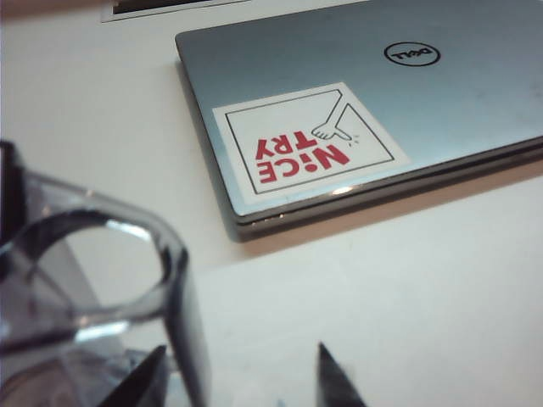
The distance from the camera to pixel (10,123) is 28.1 cm.
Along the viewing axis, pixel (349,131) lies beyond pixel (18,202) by 14.6 cm.
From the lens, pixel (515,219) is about 19.6 cm away.
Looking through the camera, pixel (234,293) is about 17.3 cm away.
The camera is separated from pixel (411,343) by 15.4 cm.
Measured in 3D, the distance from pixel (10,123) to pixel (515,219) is 33.3 cm.
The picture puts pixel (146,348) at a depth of 15.7 cm.
